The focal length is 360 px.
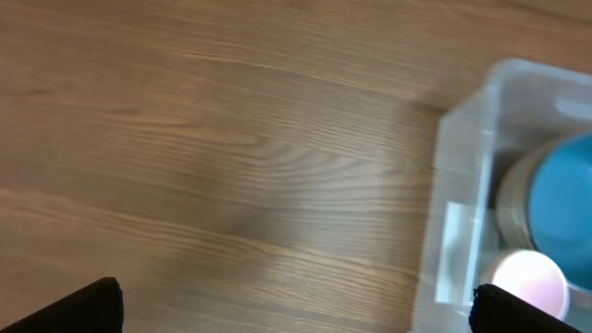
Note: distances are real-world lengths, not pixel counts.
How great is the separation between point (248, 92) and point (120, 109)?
156 mm

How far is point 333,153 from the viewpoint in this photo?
445 mm

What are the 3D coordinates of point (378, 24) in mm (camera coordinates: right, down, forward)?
(108, -185, 463)

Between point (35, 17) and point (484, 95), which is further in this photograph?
point (35, 17)

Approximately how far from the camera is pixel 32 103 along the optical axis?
429mm

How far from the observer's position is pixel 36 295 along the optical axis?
409mm

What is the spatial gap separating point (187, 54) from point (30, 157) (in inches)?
8.74

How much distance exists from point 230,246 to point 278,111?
0.573 feet

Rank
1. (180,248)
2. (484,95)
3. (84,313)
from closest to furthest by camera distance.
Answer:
(84,313) < (484,95) < (180,248)

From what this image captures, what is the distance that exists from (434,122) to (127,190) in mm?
388

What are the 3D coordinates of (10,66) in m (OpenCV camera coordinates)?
(-0.343, -0.120, 0.431)

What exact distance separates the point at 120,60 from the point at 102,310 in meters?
0.424

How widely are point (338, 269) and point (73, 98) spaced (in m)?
0.383

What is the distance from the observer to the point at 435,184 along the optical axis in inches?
17.68

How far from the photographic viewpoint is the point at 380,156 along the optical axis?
448 millimetres

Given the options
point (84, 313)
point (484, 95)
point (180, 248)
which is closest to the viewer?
point (84, 313)

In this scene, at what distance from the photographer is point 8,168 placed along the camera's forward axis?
0.420 m

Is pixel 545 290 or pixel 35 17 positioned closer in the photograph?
pixel 545 290

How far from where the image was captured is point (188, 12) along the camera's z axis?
45.0 centimetres

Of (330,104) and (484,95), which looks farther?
(330,104)

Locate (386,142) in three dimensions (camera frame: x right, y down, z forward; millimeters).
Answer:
(114, -31, 450)

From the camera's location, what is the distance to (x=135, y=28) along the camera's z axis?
1.457ft

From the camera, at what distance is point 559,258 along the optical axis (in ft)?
1.358
